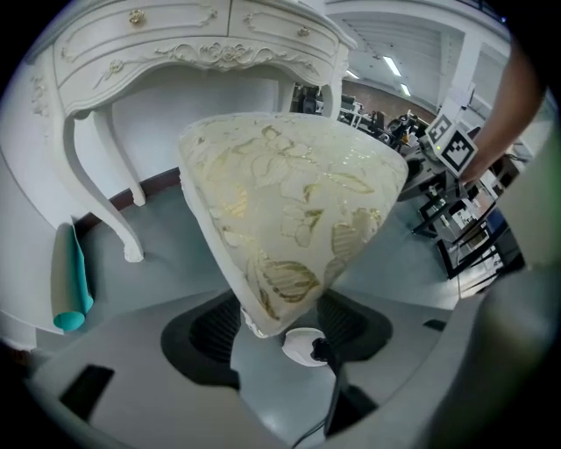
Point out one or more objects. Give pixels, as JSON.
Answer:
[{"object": "teal roll", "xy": [69, 281]}]

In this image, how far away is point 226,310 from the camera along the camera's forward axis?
0.236ft

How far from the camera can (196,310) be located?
0.053 metres

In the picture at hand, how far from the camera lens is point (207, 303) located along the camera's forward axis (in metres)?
0.063

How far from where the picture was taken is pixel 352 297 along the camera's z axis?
65 mm

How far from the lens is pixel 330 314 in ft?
0.233

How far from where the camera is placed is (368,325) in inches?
1.65

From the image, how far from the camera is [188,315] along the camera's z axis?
48 millimetres

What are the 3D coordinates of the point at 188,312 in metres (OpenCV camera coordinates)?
(-0.045, 0.044, 0.050)

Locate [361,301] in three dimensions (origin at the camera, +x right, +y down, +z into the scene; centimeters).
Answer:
(4.4, 4.2, 5.9)

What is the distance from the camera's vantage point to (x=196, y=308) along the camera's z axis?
0.183ft
